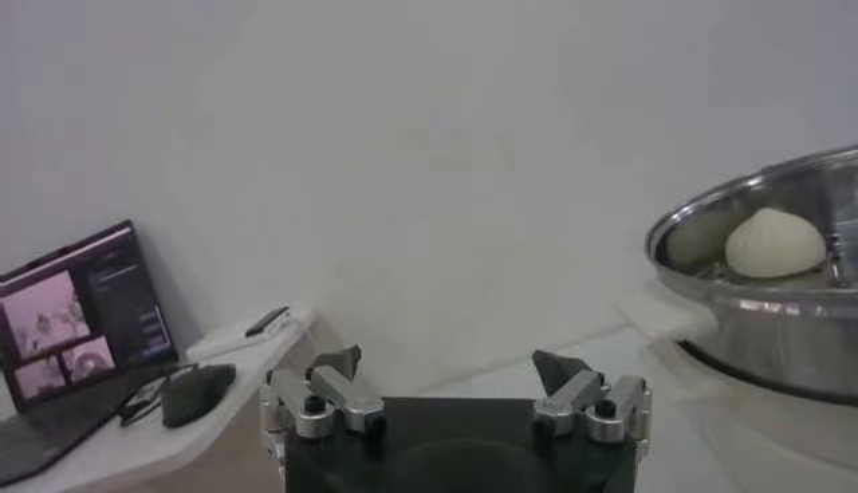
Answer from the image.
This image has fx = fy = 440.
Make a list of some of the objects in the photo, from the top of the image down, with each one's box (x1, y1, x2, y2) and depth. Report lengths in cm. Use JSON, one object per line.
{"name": "metal steamer pot", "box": [646, 146, 858, 406], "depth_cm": 25.6}
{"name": "white steamed bun", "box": [725, 208, 826, 279], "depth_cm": 39.5}
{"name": "black laptop", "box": [0, 221, 177, 485], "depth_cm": 76.5}
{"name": "black computer mouse", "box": [161, 364, 236, 429], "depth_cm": 47.7}

